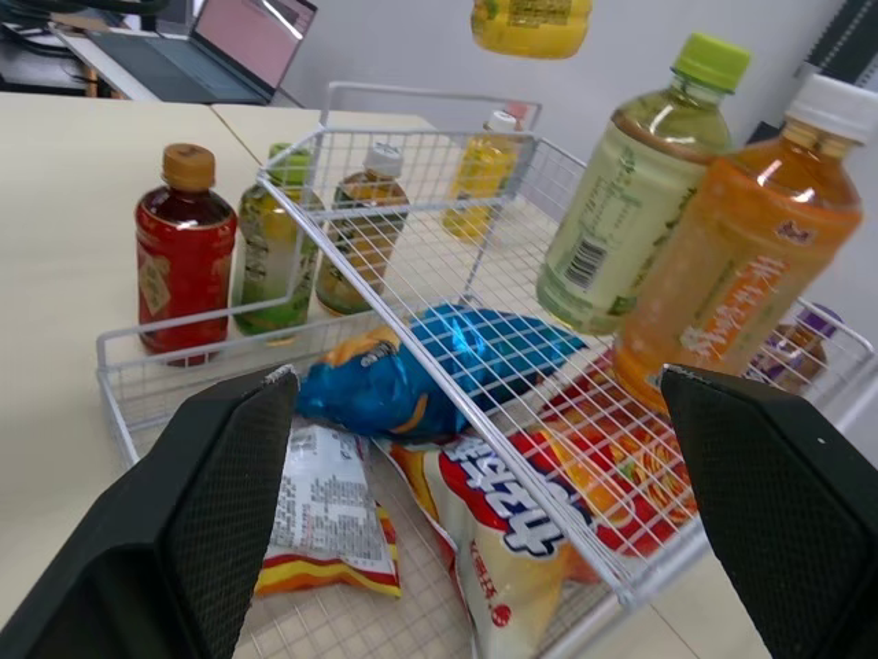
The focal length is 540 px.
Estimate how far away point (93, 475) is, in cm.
32.6
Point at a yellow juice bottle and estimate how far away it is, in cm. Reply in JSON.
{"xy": [770, 218], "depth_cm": 22.1}
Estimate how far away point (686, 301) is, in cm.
25.9
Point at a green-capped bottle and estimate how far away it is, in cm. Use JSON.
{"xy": [656, 150], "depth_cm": 25.9}
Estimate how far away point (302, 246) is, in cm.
39.8
